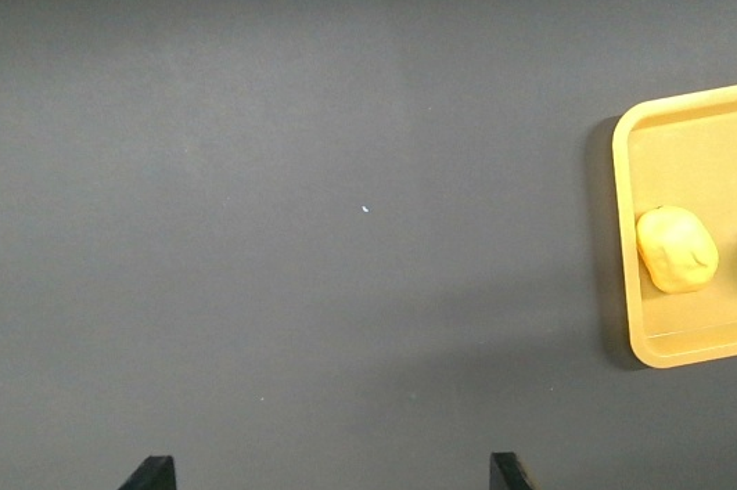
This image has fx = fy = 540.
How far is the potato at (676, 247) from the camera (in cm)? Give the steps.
Real size ≈ 8.4 cm
Edges: (659, 208), (696, 290)
Size in pixels = √((696 - 659)² + (290 - 208)²) = 90 px
Distance from the camera = focal length · real size / size in pixels = 540 · 8.4 / 90 = 50.4 cm
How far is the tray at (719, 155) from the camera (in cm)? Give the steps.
Real size ≈ 25.8 cm
Edges: (708, 91), (731, 355)
Size in pixels = √((731 - 708)² + (355 - 91)²) = 265 px
Distance from the camera = focal length · real size / size in pixels = 540 · 25.8 / 265 = 52.6 cm
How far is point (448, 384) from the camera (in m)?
0.561
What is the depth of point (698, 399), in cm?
57.0
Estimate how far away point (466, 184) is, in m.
0.525
